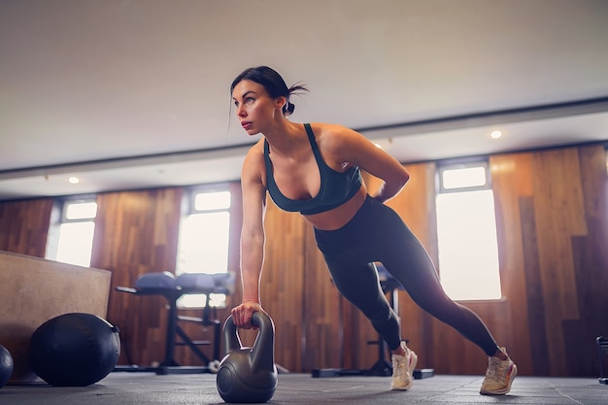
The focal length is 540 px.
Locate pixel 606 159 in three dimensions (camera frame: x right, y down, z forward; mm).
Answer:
(3176, -449, 5672)

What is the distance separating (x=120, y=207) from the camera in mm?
7406

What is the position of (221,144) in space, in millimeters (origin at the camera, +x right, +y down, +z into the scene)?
(-939, -667, 6180)

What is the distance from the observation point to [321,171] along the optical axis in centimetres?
177

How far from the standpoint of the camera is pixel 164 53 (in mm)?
4270

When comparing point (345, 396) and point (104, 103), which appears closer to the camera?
point (345, 396)

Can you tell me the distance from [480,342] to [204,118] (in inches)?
161

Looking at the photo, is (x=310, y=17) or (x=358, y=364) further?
(x=358, y=364)

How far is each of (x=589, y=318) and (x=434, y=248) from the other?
5.34ft

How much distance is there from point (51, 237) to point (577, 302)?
21.8 ft

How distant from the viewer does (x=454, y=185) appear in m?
6.19

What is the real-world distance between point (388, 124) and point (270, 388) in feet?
14.6

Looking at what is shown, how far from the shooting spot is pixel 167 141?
6.09 m

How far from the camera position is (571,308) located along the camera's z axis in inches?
211

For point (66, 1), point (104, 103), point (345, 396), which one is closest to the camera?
point (345, 396)

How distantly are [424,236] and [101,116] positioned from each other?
11.9ft

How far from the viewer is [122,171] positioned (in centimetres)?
669

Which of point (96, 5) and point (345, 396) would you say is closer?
point (345, 396)

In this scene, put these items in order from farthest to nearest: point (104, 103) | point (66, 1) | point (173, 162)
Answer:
point (173, 162) → point (104, 103) → point (66, 1)

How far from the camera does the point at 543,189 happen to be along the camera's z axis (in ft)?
18.9

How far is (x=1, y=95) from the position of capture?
500 centimetres

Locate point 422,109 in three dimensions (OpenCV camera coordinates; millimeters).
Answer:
(1156, -906, 5250)

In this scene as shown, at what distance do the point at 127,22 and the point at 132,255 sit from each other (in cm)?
395
